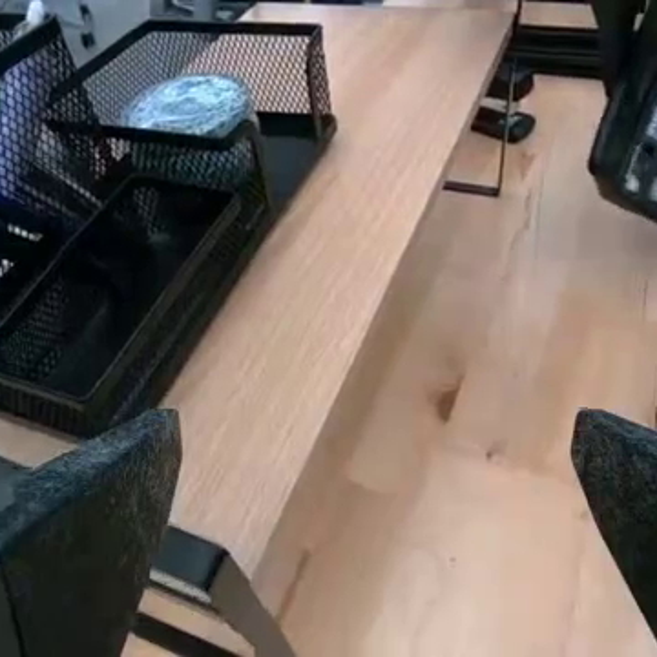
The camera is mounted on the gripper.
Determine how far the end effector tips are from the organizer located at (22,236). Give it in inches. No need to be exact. 7 inches, roughly.
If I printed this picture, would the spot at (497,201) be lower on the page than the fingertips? No.
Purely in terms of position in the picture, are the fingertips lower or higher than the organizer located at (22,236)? In the picture, the fingertips appear lower than the organizer located at (22,236).
